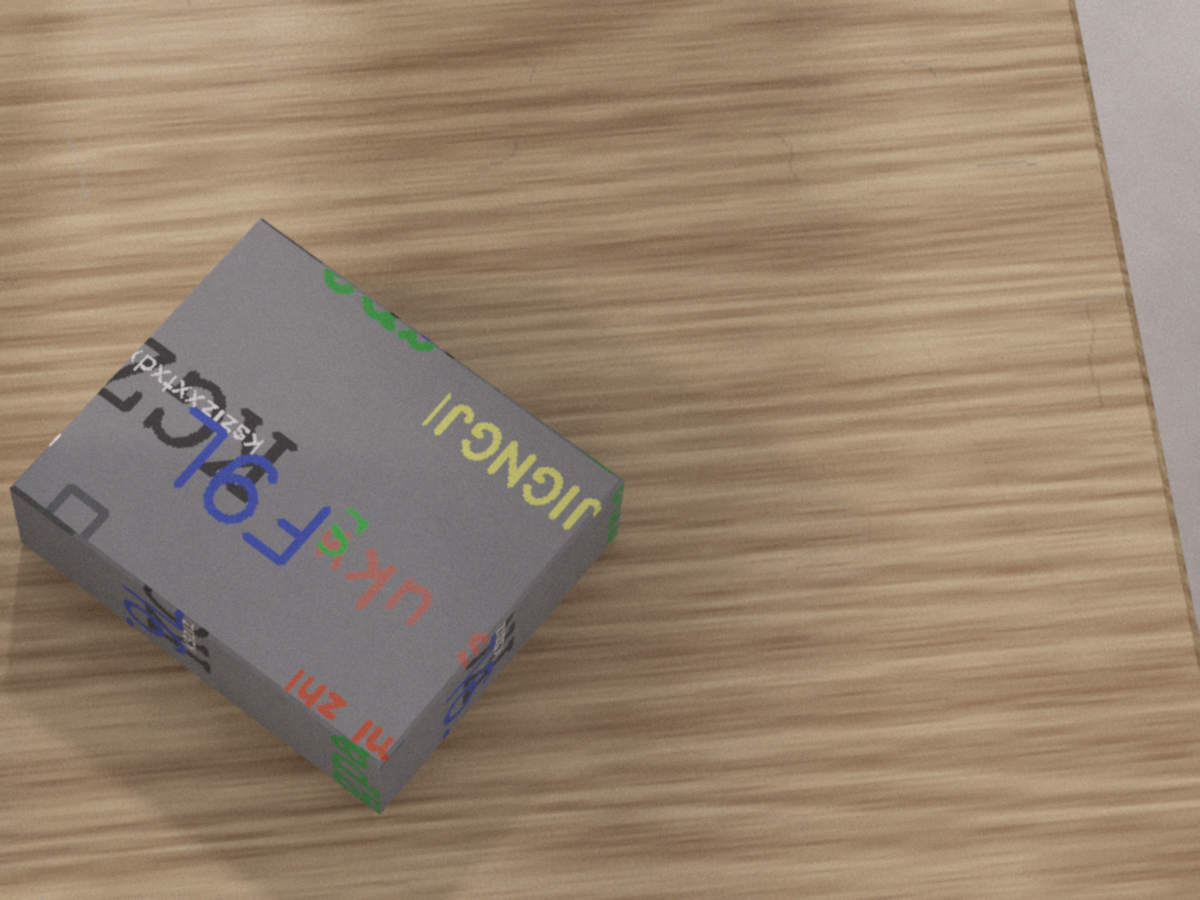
(1) In this picture, how far from the camera is the point at <1036, 463>, in centimeters? Round it.
Solution: roughly 77 cm
(2) How far away does the box at <318, 512> sit from the point where this was shot, in centimeters? Round it.
Solution: roughly 73 cm
(3) In this picture, how far from the camera is the point at <232, 331>, in centimeters? Round it.
Solution: roughly 74 cm
(4) Length of the straight line joining the box at <318, 512> and the point at <352, 623>, in centimeters? Round it.
Solution: roughly 2 cm
